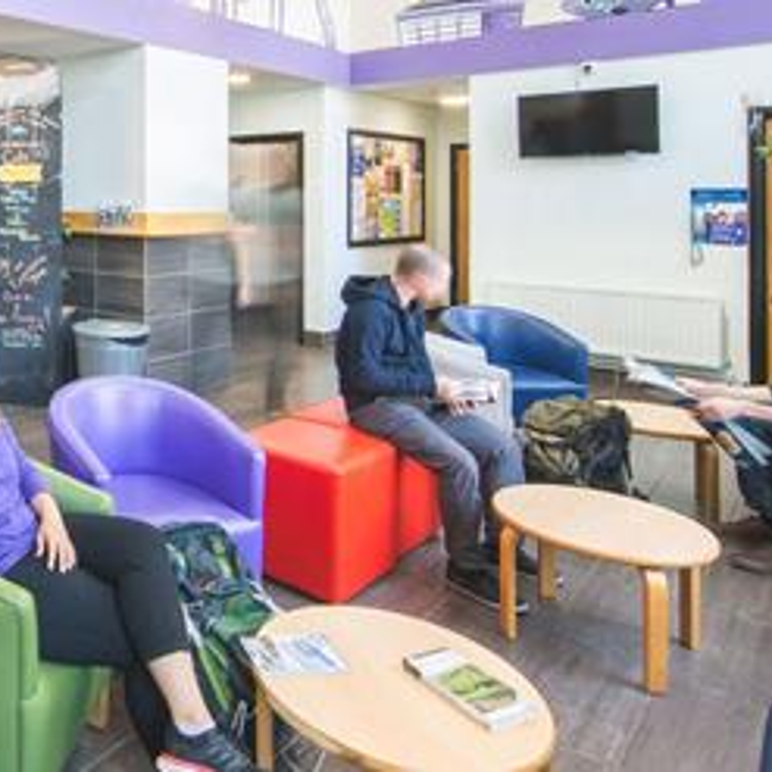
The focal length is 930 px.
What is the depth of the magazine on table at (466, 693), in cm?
194.3
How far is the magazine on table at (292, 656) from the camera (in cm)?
206.8
